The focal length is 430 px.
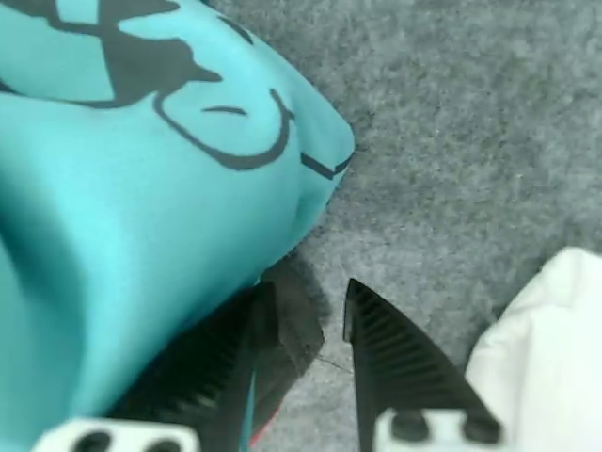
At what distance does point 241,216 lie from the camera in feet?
0.333

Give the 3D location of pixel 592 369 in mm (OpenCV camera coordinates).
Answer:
(111, 54, 158)

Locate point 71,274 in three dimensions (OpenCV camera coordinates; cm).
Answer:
(-4.4, 1.0, 8.5)

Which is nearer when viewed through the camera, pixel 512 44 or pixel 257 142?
pixel 257 142

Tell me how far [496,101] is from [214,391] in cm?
13.2

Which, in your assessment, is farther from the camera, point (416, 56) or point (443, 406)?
point (416, 56)

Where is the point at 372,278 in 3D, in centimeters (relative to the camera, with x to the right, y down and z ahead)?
(3.2, 2.2, 17.0)

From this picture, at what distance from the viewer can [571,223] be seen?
6.51 inches

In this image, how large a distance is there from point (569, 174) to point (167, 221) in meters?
0.148

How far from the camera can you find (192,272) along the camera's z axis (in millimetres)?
93

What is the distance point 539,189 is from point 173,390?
0.145 metres

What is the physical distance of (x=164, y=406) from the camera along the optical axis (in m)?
0.082

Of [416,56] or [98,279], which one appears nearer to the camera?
[98,279]

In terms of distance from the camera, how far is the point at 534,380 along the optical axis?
0.159 metres

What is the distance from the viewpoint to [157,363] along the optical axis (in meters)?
0.092

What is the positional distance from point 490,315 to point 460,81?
0.094 metres

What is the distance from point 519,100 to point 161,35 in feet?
0.393

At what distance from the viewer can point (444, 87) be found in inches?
5.84

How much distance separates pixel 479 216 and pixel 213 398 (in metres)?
0.122

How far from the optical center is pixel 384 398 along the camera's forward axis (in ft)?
0.272

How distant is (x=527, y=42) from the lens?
5.68 inches
